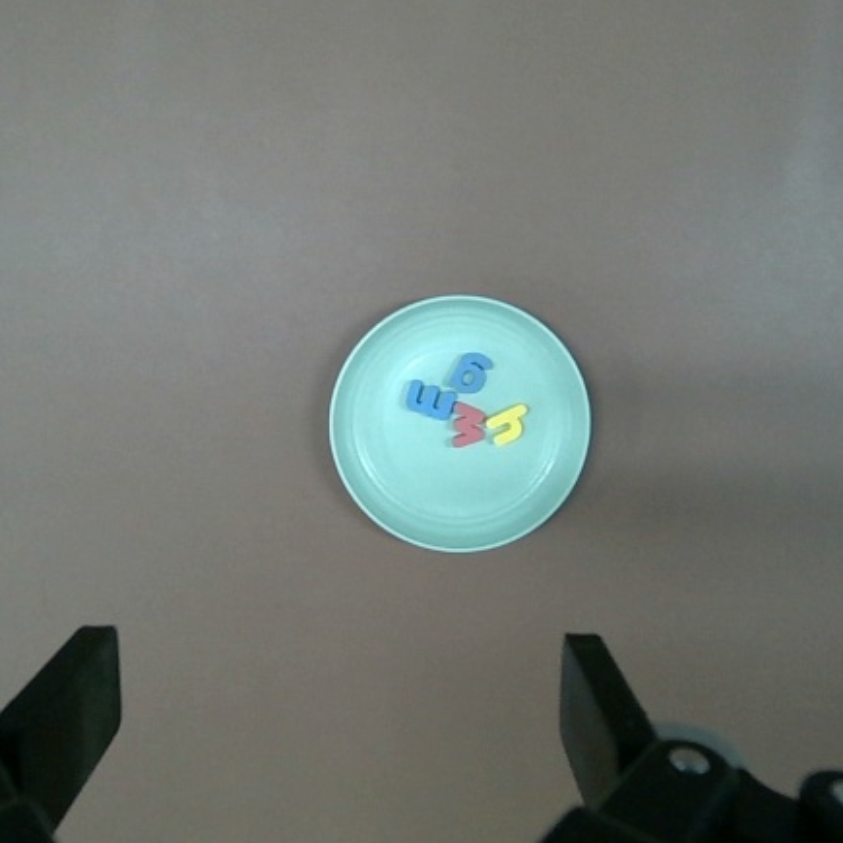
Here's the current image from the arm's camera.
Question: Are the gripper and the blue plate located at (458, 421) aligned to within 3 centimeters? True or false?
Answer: False

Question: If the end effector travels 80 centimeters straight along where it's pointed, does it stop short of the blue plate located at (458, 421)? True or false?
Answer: False

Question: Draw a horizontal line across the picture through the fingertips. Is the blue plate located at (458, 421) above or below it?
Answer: Above

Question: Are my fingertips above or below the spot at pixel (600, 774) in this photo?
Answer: Above

